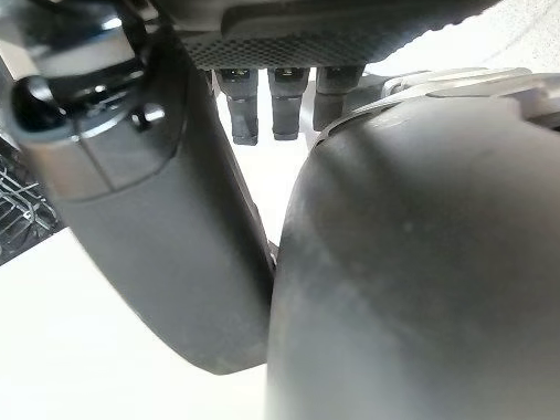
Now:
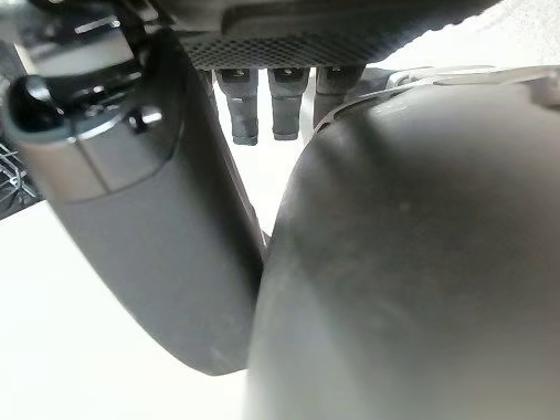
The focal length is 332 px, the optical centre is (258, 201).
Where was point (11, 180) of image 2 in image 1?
[25, 215]
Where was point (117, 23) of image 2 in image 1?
moved
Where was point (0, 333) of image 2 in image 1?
[23, 366]
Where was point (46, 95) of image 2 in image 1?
on the gripper
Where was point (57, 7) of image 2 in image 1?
on the gripper
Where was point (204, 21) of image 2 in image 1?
on the gripper
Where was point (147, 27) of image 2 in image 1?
on the gripper
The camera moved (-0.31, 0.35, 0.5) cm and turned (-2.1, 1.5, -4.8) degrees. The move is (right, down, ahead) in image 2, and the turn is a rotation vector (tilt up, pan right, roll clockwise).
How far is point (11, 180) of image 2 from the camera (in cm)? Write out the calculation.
Same point in image 1: (25, 215)
Lens distortion: small
With the camera's turn undone = (25, 215) rotated by (2.1, -1.5, 4.8) degrees = (12, 183)
Disparity in y = 183 − 180 = 3 px, too small to triangulate
Depth ≈ 59.9 cm
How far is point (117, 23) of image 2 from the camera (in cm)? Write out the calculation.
Same point in image 1: it moved, so can't triangulate
Depth ≈ 5.4 cm
